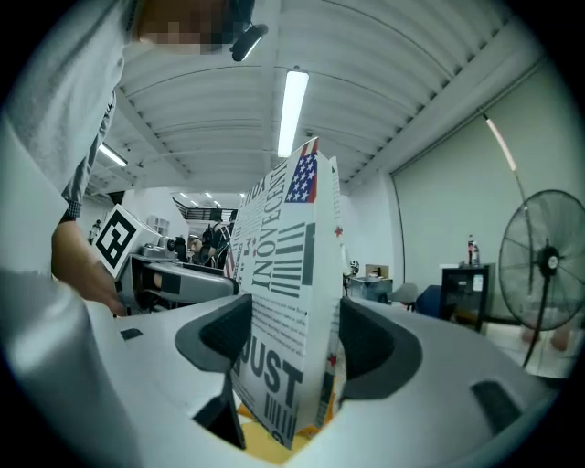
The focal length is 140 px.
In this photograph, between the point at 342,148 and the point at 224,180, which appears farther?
the point at 224,180

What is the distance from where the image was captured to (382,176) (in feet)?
6.48

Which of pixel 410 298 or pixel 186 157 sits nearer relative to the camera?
pixel 410 298

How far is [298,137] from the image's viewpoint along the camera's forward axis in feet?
5.67

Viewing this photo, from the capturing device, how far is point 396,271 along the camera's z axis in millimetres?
1736

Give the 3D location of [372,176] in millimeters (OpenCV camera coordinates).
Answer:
(1388, -987, 2218)

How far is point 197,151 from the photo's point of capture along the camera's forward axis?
179.4 centimetres

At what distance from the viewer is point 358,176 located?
254.1 cm

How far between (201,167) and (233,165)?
2.295ft

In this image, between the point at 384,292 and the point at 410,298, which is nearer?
the point at 410,298

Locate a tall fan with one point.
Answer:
[546,265]

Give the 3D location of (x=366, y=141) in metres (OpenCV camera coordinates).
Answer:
(1.036, -1.327, 1.693)

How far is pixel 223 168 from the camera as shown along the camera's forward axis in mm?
2424

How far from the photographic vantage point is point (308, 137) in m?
1.73

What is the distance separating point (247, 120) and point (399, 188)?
2.42m

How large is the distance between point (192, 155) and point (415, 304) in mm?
3890

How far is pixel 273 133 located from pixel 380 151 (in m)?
1.68

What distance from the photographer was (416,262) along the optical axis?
5.053ft
